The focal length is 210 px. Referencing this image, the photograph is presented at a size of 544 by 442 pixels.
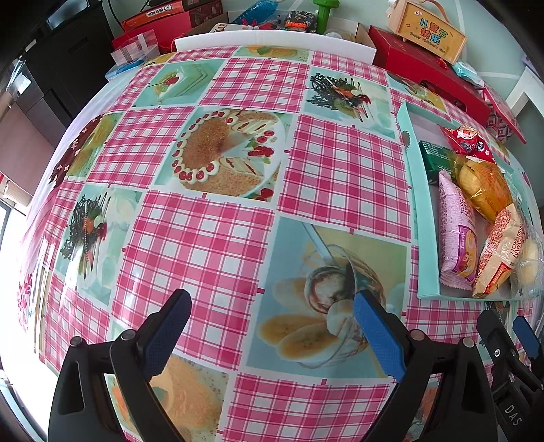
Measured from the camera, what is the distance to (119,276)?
14.7 centimetres

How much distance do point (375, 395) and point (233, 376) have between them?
0.373 feet

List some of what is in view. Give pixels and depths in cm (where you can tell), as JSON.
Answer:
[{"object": "white foam board", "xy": [272, 39]}, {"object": "pink swiss-roll pack", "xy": [456, 227]}, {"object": "orange swiss-roll pack", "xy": [503, 251]}, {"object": "shallow teal tray", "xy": [412, 190], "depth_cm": 17.4}]

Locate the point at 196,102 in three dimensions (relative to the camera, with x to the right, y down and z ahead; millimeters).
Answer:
(-93, -164, 212)

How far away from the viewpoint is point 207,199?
6.60 inches

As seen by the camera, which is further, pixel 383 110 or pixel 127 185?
pixel 383 110

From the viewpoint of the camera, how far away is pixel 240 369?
0.125 meters

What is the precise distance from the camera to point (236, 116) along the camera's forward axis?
200 millimetres

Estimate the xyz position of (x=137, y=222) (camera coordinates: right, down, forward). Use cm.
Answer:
(-12.2, -1.0, 16.2)

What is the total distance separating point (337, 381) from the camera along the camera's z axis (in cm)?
12.1

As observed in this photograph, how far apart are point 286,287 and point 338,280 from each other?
39mm

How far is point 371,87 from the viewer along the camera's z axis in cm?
22.0

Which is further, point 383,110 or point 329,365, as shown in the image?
point 383,110

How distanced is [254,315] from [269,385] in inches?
2.17

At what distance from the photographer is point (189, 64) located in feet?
0.772

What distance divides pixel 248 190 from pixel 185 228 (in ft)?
0.197

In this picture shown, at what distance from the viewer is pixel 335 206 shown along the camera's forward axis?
0.542 feet

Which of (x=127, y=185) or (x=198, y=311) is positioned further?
(x=127, y=185)
